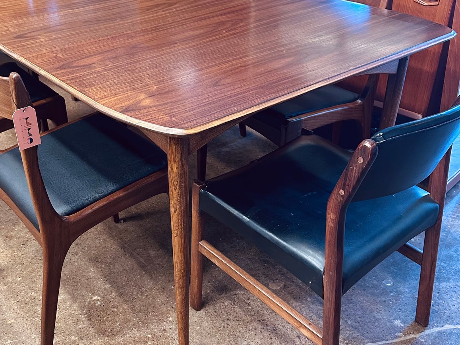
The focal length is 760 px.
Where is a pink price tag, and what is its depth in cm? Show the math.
Pixel: (26, 128)
Edge pixels: (22, 107), (29, 146)
Span in pixels = sqrt((29 - 22)**2 + (146 - 107)**2) = 40 px
Physical span ~ 9.2 cm
Depth = focal length * physical span / span in pixels = 760 * 9.2 / 40 = 174.8 cm
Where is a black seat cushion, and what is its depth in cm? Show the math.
Pixel: (301, 211)
Edge pixels: (203, 189), (420, 232)
Span in pixels = sqrt((420 - 203)**2 + (232 - 189)**2) = 221 px
Physical span ~ 56.3 cm
Depth = focal length * physical span / span in pixels = 760 * 56.3 / 221 = 193.6 cm
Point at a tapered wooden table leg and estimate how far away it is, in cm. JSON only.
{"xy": [181, 235], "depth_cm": 192.0}
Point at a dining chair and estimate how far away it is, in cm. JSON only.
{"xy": [55, 176], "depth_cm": 207.8}
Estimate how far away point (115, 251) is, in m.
2.54
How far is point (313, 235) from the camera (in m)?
1.84
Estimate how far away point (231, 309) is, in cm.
227.5
